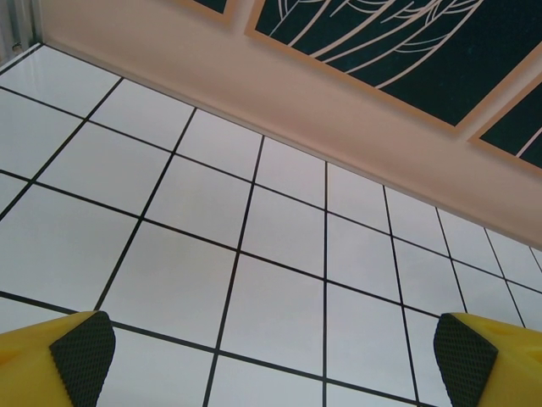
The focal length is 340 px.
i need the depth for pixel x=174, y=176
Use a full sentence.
The camera is separated from pixel x=174, y=176 by 36.8cm.
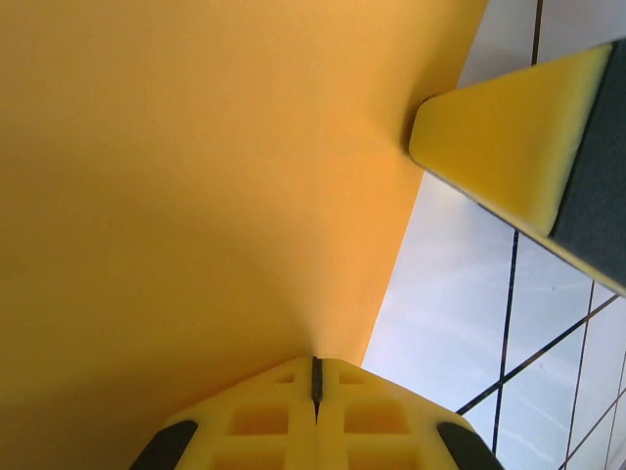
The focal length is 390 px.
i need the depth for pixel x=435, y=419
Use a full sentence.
The camera is separated from pixel x=435, y=419 by 6.4cm.
